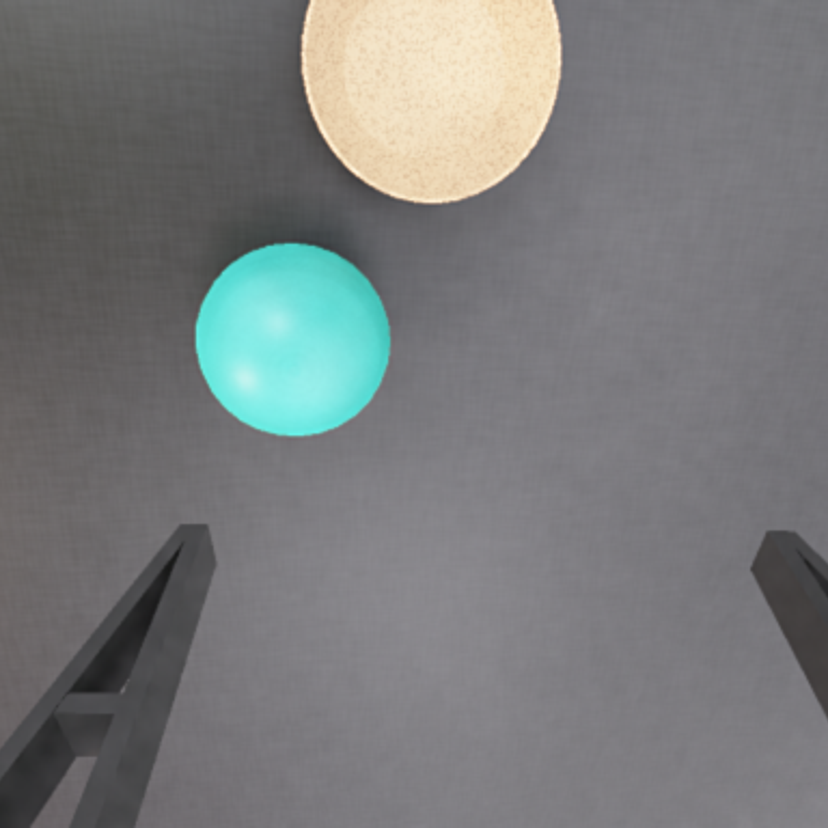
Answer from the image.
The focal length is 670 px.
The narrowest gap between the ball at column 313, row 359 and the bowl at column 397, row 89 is 1.0 inches.
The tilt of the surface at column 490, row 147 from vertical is 39 degrees.
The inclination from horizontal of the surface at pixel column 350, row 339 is 36 degrees.
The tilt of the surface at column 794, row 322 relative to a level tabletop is 0 degrees.
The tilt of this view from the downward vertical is 24 degrees.
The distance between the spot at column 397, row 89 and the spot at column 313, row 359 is 4.1 inches.
